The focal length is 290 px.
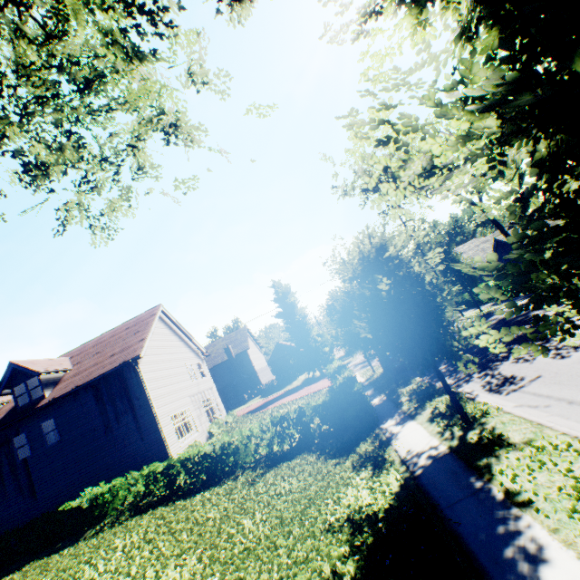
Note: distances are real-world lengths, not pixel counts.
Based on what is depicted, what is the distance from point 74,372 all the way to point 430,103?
25.1 meters

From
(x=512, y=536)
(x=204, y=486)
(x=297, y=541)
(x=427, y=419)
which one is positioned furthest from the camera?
(x=204, y=486)

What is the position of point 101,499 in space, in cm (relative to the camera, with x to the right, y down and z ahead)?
(-856, 951, 1314)

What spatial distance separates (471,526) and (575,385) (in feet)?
17.7

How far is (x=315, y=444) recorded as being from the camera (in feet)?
40.9

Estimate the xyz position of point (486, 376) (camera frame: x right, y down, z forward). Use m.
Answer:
(7.60, 3.35, 11.23)

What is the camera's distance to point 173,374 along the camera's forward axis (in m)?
21.5

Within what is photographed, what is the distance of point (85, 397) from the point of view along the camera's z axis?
18.2 meters

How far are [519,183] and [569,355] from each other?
10695 mm

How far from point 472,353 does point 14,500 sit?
27.8 meters

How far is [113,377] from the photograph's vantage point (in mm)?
18219

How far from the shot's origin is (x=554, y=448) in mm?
5695

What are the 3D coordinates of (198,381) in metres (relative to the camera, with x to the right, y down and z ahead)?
(-7.82, 7.82, 24.89)

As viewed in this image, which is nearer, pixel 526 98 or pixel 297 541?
pixel 526 98

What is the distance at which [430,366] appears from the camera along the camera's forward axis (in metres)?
8.63

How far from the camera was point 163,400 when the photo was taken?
61.8ft

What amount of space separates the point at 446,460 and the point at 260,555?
4.86 m

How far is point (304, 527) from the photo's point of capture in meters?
6.96

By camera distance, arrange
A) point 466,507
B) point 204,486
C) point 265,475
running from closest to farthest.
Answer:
1. point 466,507
2. point 265,475
3. point 204,486

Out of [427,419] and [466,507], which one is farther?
[427,419]

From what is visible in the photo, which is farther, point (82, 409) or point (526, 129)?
point (82, 409)

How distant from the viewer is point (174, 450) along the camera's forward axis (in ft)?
57.1

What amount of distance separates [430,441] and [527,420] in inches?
98.6
